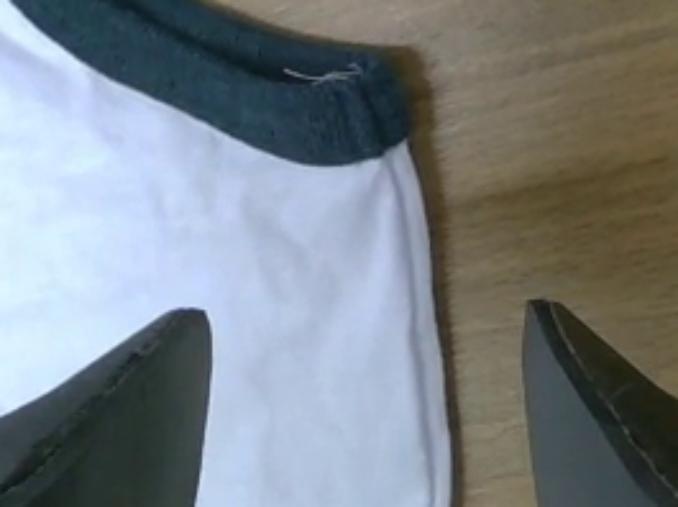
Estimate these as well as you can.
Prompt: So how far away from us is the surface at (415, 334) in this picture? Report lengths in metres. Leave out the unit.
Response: 0.209

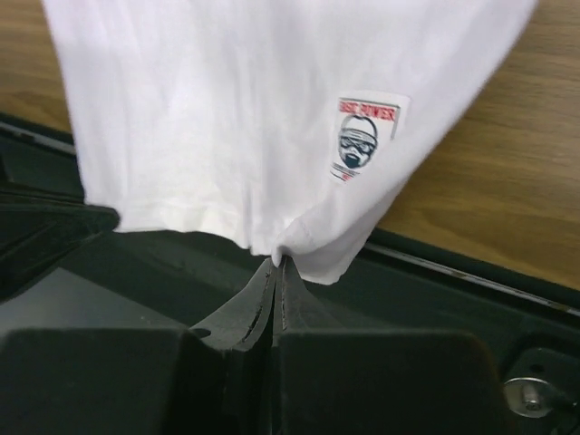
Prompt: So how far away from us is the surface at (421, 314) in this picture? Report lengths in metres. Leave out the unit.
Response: 0.206

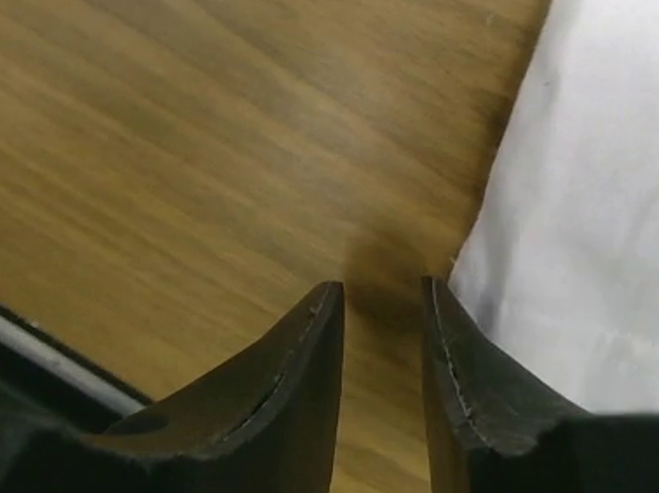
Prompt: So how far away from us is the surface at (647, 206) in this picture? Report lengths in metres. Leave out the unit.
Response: 0.136

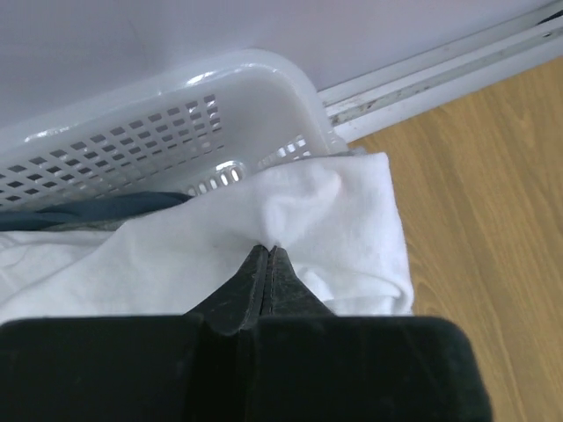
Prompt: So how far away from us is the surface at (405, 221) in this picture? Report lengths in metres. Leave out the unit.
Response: 0.311

